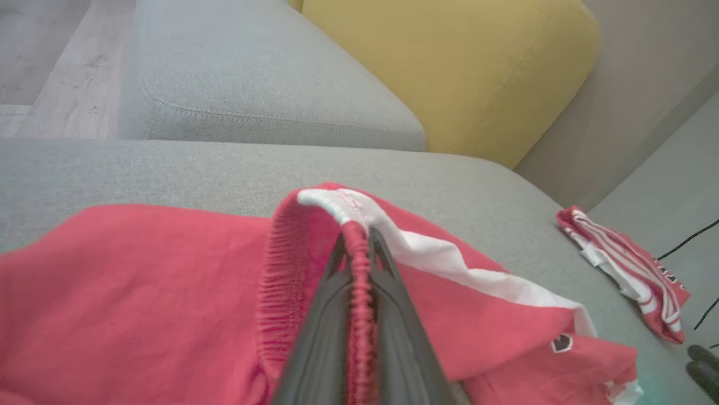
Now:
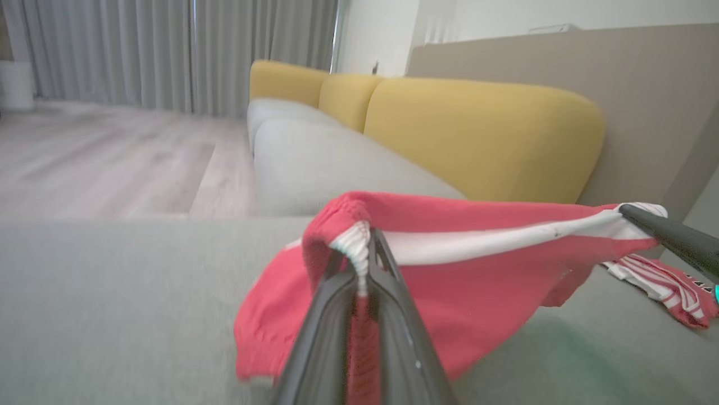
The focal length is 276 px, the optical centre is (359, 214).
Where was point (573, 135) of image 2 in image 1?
[565, 57]
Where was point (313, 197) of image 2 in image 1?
[185, 99]
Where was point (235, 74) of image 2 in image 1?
out of view
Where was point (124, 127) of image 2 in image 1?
out of view
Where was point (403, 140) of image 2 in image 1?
[352, 28]
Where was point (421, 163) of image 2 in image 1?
[371, 66]
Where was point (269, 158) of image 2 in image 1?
[137, 25]
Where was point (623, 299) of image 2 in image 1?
[600, 301]
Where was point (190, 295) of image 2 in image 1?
out of view
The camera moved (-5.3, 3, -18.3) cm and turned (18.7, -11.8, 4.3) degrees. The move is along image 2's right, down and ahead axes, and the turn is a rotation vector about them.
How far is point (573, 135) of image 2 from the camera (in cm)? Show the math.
Match in image 1: (565, 57)
Lens distortion: too large to triangulate
Depth ≈ 71.5 cm
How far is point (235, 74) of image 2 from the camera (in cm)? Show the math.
Match in image 1: out of view, so can't triangulate
Depth ≈ 310.2 cm
